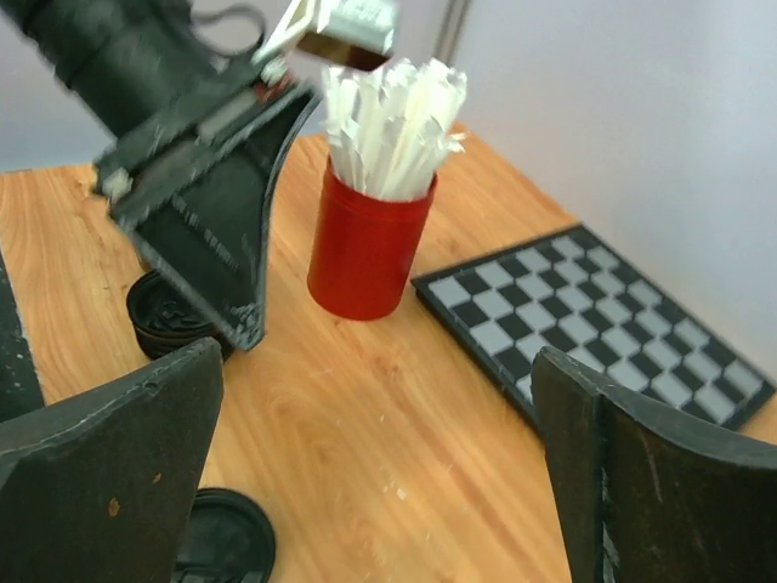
How much left-right adjustment before the fingers are lined up with the round black plastic lid at (228,547)? left 0.111 m
How far is the round black plastic lid at (228,547) in front of your fingers, counting only the direction they point? 0.010 m
